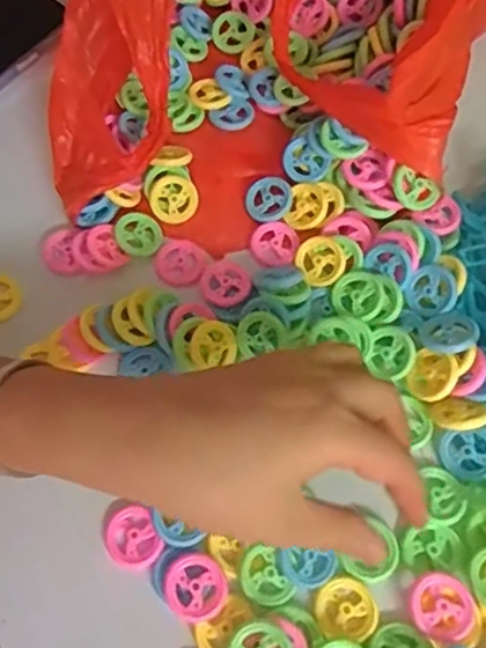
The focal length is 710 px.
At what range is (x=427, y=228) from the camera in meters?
0.425

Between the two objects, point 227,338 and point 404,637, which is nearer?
point 404,637

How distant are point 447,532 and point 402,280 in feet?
0.438

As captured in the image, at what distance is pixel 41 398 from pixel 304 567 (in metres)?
0.157

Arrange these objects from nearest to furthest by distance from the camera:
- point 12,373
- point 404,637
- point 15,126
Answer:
1. point 12,373
2. point 404,637
3. point 15,126

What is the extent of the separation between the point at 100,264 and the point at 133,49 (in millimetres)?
128

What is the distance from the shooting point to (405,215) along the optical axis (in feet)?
1.390

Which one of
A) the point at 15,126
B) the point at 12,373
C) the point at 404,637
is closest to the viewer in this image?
the point at 12,373

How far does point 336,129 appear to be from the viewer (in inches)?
16.55

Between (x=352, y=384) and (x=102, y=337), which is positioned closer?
(x=352, y=384)

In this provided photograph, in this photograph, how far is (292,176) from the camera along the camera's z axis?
17.34 inches

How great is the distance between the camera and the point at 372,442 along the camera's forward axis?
30.1 centimetres

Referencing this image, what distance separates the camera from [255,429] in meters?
0.287

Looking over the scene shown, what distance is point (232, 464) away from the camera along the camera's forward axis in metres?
0.286

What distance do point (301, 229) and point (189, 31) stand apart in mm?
167

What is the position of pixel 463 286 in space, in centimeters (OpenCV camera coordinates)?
(12.1, -2.3, 40.7)

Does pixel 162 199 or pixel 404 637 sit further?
pixel 162 199

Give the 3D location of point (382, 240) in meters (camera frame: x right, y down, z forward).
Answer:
(0.080, -0.051, 0.419)

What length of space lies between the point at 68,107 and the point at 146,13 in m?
0.074

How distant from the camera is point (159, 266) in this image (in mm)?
422

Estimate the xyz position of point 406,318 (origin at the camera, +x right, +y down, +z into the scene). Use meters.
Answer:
(0.091, -0.005, 0.411)

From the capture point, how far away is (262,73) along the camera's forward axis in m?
0.466

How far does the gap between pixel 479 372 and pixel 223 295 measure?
5.58 inches
